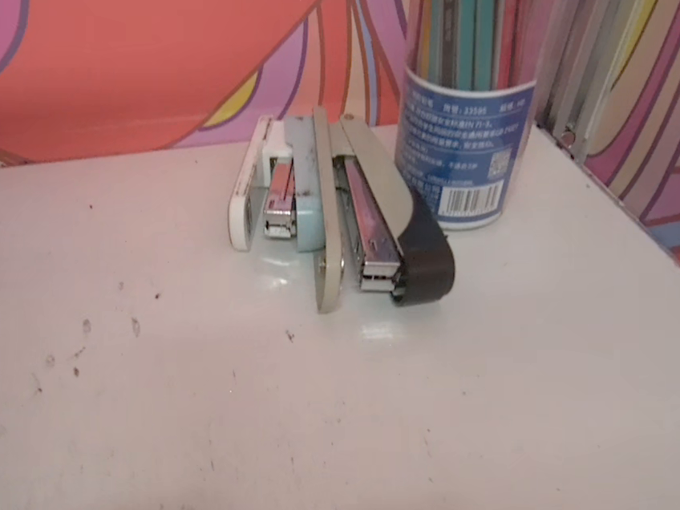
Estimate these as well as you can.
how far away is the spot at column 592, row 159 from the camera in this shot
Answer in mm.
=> 457
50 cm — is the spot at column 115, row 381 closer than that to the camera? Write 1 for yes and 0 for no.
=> 1
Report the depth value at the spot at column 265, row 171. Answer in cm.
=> 34
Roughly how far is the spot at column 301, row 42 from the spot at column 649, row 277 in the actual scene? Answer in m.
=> 0.27
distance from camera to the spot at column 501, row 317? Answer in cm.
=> 27
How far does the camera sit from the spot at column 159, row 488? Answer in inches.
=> 7
